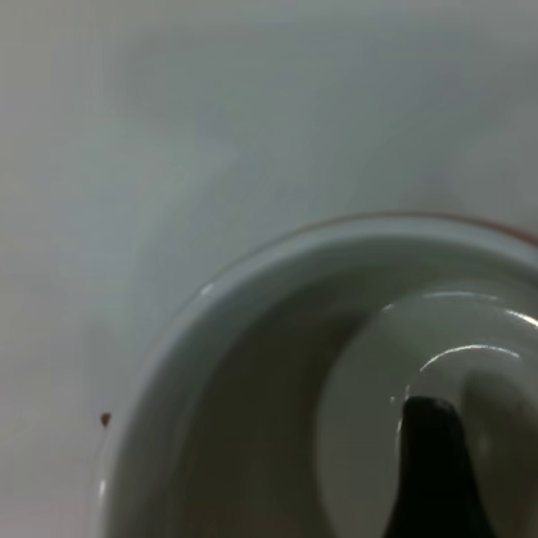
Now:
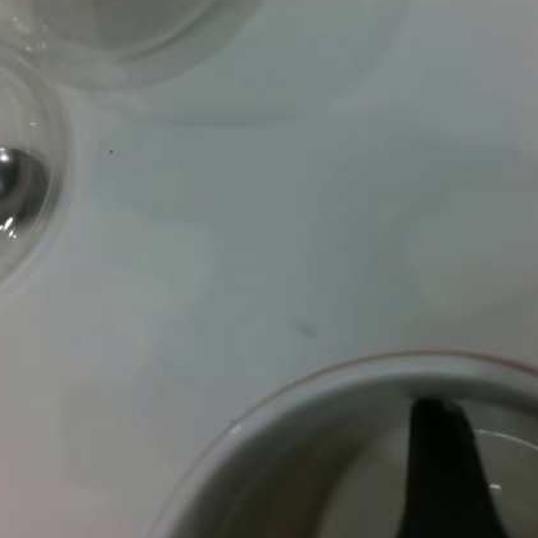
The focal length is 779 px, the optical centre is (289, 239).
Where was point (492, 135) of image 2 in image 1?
out of view
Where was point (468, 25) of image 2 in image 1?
out of view
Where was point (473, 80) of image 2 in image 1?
out of view
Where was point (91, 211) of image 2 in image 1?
out of view
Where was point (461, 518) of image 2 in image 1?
on the gripper
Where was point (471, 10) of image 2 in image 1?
out of view
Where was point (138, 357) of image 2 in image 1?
out of view
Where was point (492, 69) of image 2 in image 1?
out of view
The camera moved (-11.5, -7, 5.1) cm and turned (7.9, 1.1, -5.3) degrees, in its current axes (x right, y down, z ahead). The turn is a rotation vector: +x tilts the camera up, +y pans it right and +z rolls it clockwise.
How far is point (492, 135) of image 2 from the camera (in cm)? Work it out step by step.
Same point in image 1: out of view, so can't triangulate
Depth: about 15.3 cm
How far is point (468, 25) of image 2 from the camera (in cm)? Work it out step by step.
Same point in image 1: out of view, so can't triangulate
Depth: about 16.2 cm
